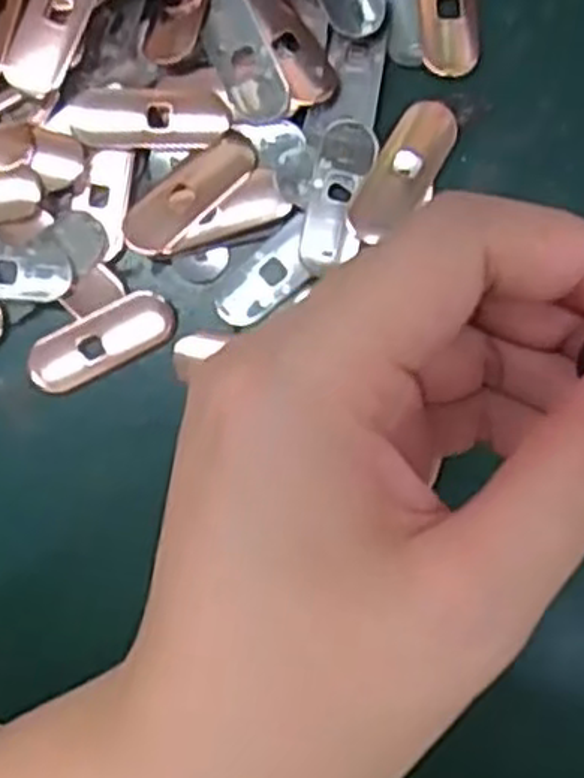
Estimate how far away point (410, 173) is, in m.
0.31
